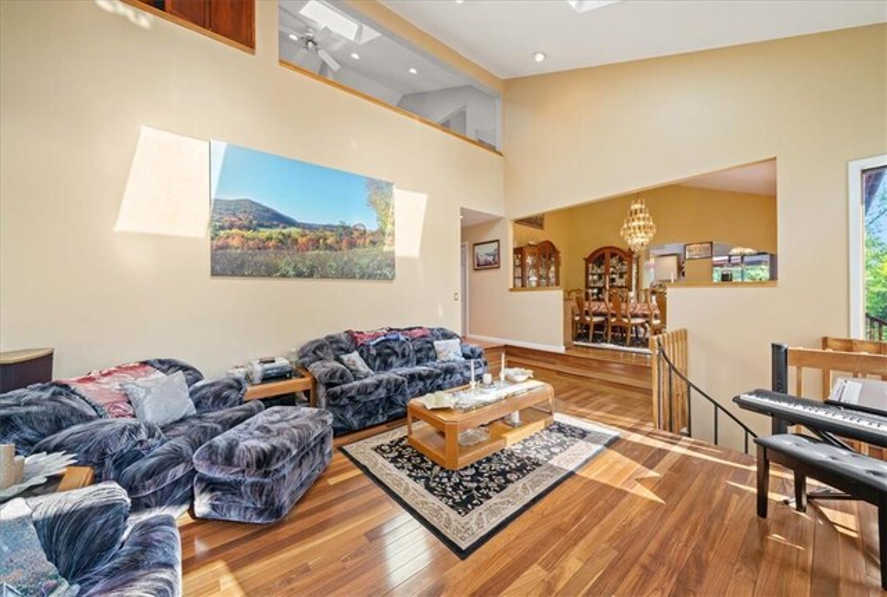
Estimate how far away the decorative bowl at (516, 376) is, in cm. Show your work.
Edges: (504, 375), (533, 375)
Actual size ≈ 28.5 cm
Apparent size = 533 − 504 = 29 px
Focal length ≈ 340 px
Distance from the camera = focal length × actual size ÷ apparent size = 340 × 28.5 ÷ 29 = 334.1 cm
